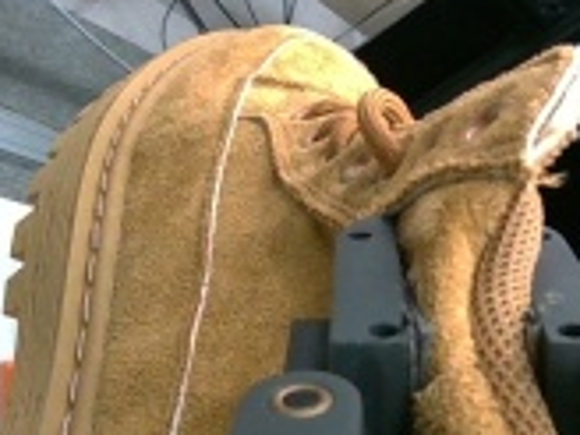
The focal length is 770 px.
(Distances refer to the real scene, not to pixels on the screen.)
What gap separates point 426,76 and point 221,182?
4.301ft

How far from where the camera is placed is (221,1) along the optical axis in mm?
2063

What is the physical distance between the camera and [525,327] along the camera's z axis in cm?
8.4

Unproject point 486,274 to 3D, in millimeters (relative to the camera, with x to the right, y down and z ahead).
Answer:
(23, 7, 89)

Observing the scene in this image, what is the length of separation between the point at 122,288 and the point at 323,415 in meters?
0.10

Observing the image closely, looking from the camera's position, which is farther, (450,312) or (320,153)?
(320,153)

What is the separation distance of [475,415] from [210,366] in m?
0.07

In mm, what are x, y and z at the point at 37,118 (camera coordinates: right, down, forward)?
(-445, -177, 1435)

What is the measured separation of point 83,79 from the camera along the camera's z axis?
5.153ft

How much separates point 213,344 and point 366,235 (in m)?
0.05

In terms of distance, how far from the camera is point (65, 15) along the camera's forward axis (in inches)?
64.60

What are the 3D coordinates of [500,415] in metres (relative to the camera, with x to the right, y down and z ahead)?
(0.022, 0.021, 0.079)

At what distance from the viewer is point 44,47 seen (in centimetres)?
154.3

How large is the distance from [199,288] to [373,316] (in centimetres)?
7.4

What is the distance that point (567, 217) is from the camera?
1.21 meters

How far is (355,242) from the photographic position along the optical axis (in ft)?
0.34

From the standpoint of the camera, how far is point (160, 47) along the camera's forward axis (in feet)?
5.94

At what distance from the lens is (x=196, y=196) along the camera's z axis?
0.17 metres

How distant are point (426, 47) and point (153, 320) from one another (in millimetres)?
1328
